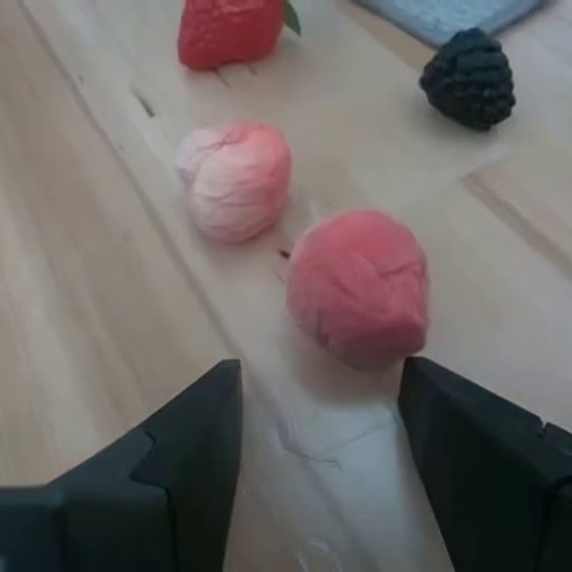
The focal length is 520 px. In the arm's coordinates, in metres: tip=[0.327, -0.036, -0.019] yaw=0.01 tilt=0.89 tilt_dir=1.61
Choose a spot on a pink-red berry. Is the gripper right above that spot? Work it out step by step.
Pink-red berry: pixel (358, 288)
Where the gripper would land: (323, 386)
Error right in the image ~ 0.005 m
Error up in the image ~ 0.010 m
Image right, in the arm's axes = (cos(yaw), sin(yaw)) = (cos(0.01), sin(0.01)) = (1.000, 0.010)
Image up, in the arm's axes = (-sin(yaw), cos(yaw)) = (-0.010, 1.000)
Move = error right * image right + error up * image up = 0.005 * (1.000, 0.010) + 0.010 * (-0.010, 1.000) = (0.005, 0.010) m
Target = tip + move = (0.327, -0.036) + (0.005, 0.010) = (0.332, -0.026) m
Length of the move = sqrt(0.005**2 + 0.010**2) = 0.011 m
Lined up (within 0.02 m)? 0.011 < 0.02, so yes
